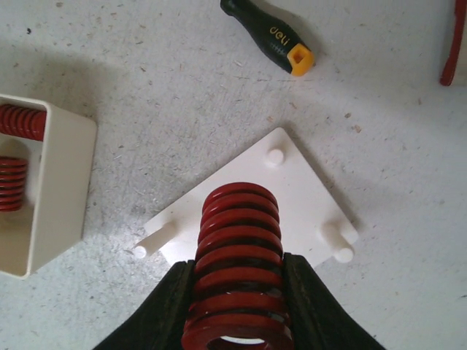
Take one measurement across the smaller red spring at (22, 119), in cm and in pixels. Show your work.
Physical size ≈ 2.9 cm
Edges: (19, 137), (24, 108)
Size in pixels = √((24 - 19)² + (137 - 108)²) = 29 px
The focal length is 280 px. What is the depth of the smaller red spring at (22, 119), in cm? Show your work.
Distance = focal length · physical size / size in pixels = 280 · 2.9 / 29 = 28.0 cm
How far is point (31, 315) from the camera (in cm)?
31.1
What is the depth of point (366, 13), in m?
0.242
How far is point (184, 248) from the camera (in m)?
0.275
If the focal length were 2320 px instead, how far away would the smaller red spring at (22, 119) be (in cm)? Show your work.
Distance = focal length · physical size / size in pixels = 2320 · 2.9 / 29 = 232.0 cm
